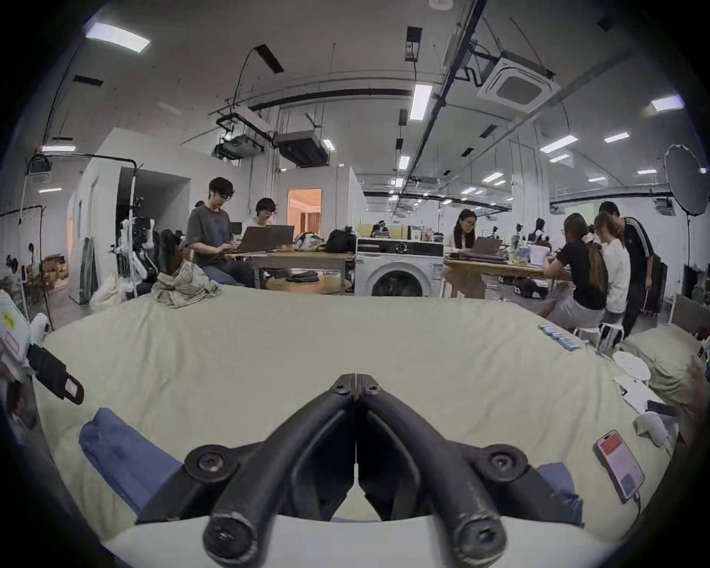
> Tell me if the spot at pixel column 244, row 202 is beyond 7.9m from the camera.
no
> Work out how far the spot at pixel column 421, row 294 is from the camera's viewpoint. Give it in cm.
137.0cm or so.
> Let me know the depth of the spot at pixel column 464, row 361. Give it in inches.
I'd say 17.1in.
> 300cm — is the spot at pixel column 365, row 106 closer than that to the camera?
no
